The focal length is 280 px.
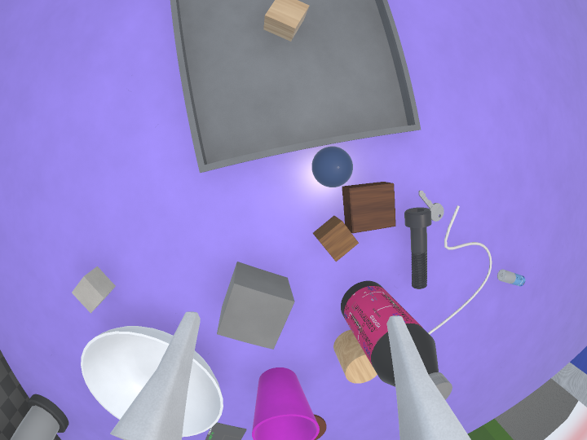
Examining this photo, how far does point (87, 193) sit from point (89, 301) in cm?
11.9

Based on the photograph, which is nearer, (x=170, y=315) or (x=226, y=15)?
(x=226, y=15)

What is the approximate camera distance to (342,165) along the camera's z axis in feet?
0.813

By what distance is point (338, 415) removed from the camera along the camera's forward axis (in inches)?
14.37

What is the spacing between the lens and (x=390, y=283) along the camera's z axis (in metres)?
0.325

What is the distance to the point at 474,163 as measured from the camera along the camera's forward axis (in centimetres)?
31.0

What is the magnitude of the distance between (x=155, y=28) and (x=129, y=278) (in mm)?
278

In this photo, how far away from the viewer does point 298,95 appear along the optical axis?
0.867 ft

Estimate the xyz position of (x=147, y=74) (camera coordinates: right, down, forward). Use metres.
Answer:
(-0.152, -0.151, 0.240)

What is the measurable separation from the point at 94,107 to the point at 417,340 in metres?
0.387

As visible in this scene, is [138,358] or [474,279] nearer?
[138,358]

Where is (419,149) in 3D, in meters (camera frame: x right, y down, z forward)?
(0.144, -0.081, 0.296)

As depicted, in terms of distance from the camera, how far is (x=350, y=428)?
0.377 m

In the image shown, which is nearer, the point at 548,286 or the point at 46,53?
the point at 46,53

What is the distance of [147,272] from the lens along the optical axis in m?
0.282

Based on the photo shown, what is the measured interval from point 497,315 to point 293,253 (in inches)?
14.80

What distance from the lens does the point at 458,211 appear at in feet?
1.048
